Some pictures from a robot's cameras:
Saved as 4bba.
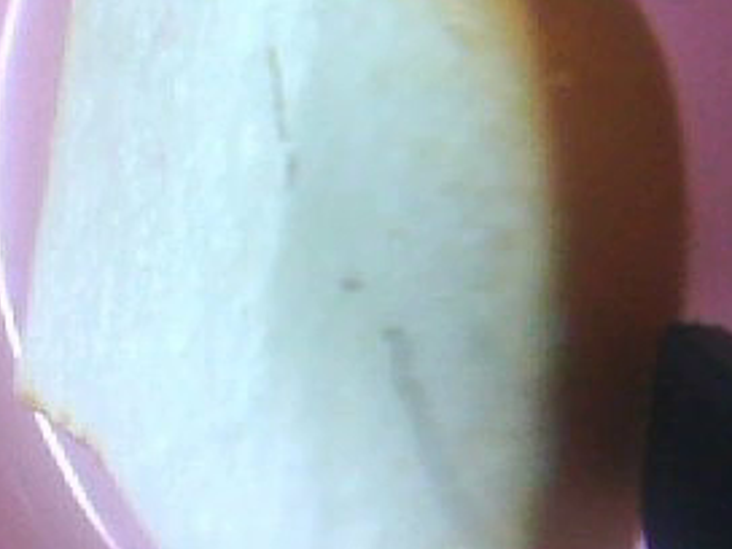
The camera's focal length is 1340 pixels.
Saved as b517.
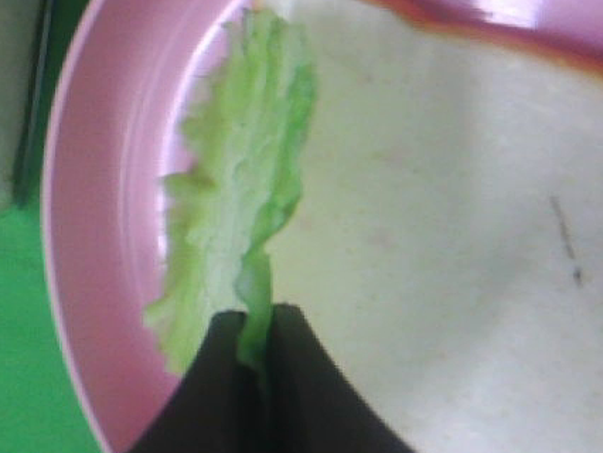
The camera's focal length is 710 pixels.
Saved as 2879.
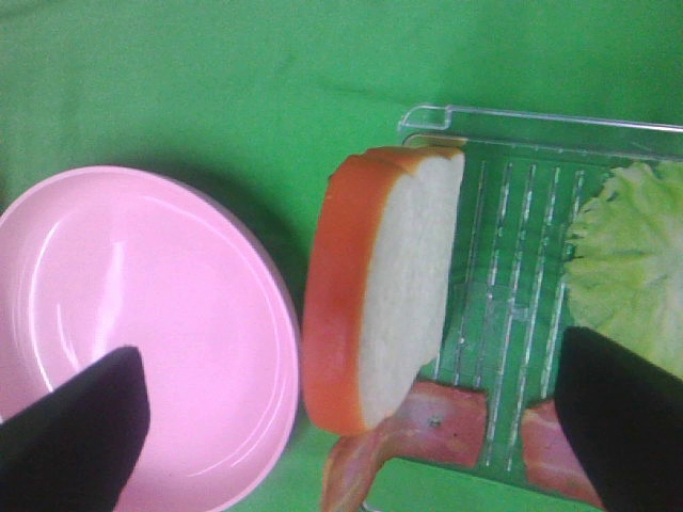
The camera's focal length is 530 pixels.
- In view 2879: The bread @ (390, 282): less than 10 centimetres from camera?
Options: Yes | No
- No
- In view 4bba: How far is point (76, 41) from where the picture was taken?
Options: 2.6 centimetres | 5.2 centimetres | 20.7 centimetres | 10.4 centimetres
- 20.7 centimetres
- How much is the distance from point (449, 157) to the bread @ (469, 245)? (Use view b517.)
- 1.8 centimetres.
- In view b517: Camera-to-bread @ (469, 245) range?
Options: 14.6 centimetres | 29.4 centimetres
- 14.6 centimetres
